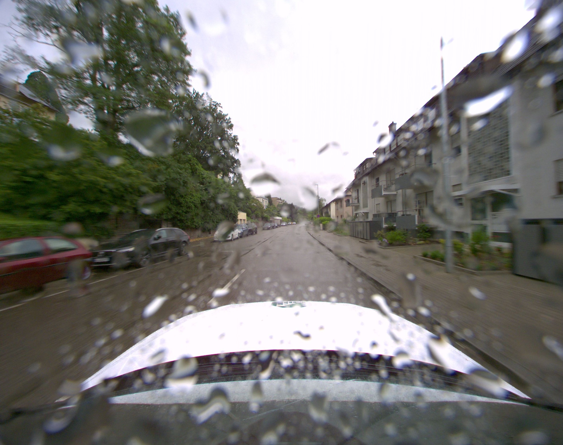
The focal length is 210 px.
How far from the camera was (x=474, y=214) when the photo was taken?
9.88 metres

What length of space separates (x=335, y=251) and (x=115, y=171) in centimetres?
1171

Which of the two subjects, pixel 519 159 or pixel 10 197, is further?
pixel 10 197

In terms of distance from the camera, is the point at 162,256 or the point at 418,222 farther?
the point at 418,222

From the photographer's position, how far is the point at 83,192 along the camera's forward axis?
939cm

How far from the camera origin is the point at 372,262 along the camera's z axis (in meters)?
7.59

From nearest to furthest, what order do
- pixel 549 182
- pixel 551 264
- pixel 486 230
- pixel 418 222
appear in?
pixel 551 264
pixel 486 230
pixel 549 182
pixel 418 222

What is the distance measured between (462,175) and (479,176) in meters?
0.98

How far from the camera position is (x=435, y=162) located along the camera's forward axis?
13423 millimetres

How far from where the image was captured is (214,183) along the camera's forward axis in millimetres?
25076

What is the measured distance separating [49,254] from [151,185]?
6.44 meters

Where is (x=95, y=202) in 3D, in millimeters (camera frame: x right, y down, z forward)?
(-8852, -864, 9798)

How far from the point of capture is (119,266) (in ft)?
24.8

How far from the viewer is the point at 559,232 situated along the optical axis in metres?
4.27

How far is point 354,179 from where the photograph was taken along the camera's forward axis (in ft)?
106

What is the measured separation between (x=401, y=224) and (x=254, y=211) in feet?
174

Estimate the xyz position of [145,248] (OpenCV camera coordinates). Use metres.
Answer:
(-5.48, 1.05, 8.25)

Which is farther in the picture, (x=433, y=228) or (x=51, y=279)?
(x=433, y=228)

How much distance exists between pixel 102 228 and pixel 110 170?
9.54ft

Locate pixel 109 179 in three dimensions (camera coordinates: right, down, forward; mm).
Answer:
(-8372, -1974, 10003)

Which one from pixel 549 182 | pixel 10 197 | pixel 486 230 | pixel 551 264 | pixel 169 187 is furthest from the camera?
pixel 169 187

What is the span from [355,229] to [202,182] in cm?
1778

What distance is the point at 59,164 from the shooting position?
28.5 feet
